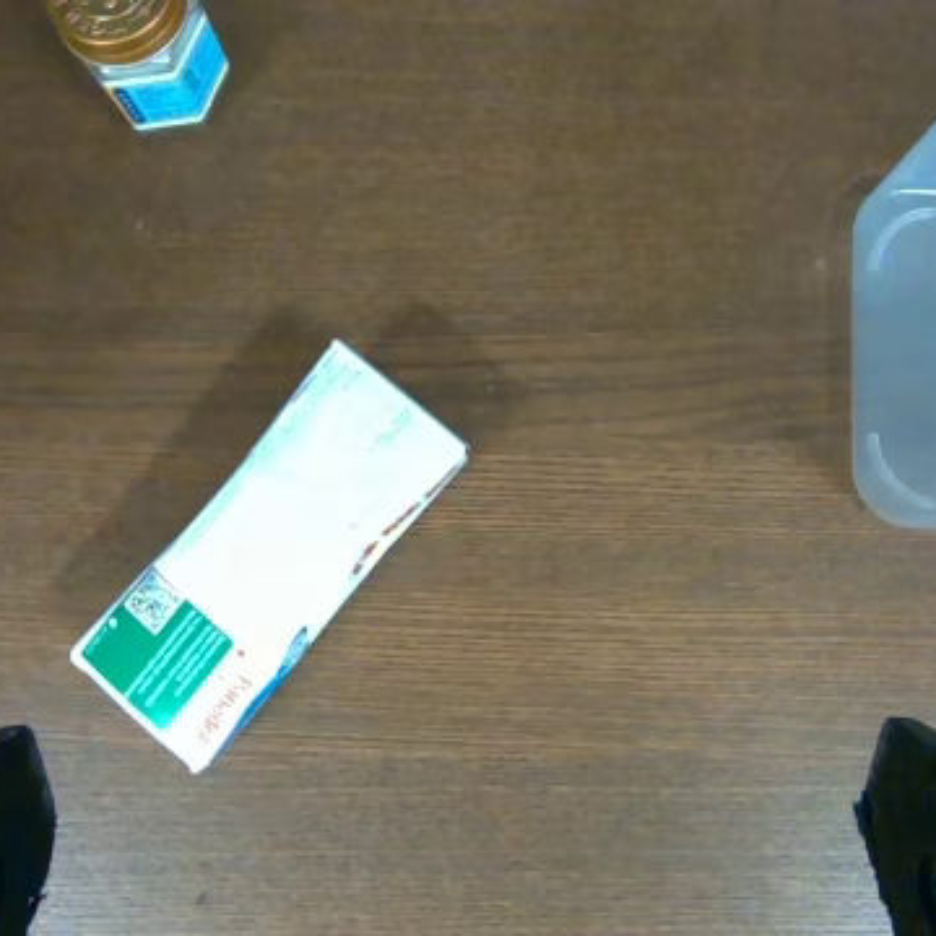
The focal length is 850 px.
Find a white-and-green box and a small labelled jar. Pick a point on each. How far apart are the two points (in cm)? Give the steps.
White-and-green box: at (198, 640), depth ≈ 23.3 cm
Small labelled jar: at (146, 50), depth ≈ 25.1 cm
Gap across the image ≈ 17.4 cm
Depth gap = 25.1 - 23.3 = 1.8 cm
Distance = √(gap across the image² + depth gap²) = √(17.4² + 1.8²) = 17.5 cm
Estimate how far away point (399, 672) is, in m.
0.26
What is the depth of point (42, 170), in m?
0.29
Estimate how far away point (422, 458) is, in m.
0.24
